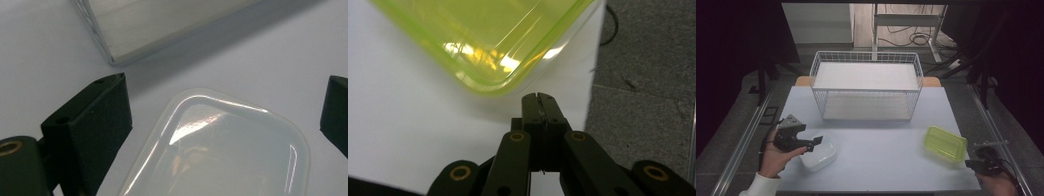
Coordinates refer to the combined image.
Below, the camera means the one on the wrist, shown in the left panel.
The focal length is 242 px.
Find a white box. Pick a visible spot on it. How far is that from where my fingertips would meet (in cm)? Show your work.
Where the fingertips would meet: at (220, 82), depth: about 10.8 cm
White box: at (219, 165), depth: about 22.5 cm
Forward = object depth - fingertip depth = 22.5 - 10.8 = 11.7 cm
Right of the fingertips: about 0.4 cm
Down from the fingertips: about 7.1 cm
Straight-line distance = sqrt(forward^2 + right^2 + down^2) = sqrt(11.7^2 + 0.4^2 + 7.1^2) = 13.7 cm
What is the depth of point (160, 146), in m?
0.23
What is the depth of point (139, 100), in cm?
24.9
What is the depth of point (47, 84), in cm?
24.7
